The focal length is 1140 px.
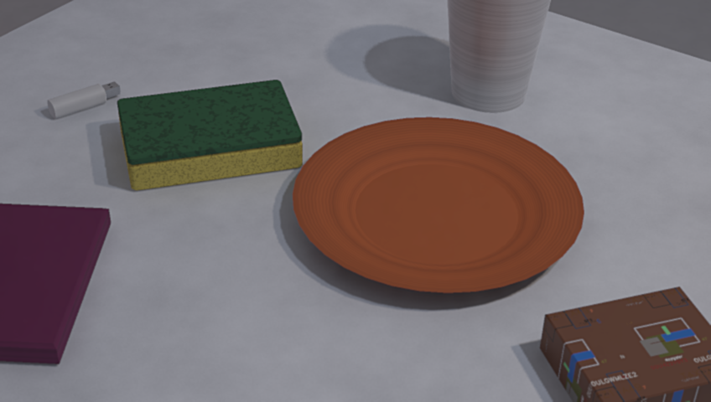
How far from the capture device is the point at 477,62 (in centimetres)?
77.3

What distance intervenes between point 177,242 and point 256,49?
235 mm

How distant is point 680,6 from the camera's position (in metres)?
2.243

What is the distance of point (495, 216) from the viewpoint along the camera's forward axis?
0.697 m

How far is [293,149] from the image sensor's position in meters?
0.729

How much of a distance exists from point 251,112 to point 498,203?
173mm

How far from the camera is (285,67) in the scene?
0.844m

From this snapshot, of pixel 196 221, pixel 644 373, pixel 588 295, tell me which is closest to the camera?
pixel 644 373

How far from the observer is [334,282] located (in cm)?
65.2

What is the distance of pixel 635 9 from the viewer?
2.229 meters

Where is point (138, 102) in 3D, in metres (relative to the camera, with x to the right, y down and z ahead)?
(-0.144, -0.065, 0.753)

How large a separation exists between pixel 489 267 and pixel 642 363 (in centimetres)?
11.3

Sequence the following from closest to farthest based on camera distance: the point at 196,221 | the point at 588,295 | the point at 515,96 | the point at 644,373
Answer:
1. the point at 644,373
2. the point at 588,295
3. the point at 196,221
4. the point at 515,96

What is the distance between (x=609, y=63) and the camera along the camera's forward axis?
85.7 cm

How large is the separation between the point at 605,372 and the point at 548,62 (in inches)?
13.82

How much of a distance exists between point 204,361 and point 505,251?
18.8cm

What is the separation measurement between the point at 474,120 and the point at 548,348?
235mm

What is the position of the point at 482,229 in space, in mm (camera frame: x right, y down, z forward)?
(77, 17, 687)

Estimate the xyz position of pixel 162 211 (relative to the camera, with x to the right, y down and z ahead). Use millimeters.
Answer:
(-120, 6, 703)

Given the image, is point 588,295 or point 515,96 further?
point 515,96

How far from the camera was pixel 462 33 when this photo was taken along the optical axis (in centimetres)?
76.6

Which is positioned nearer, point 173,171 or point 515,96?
point 173,171
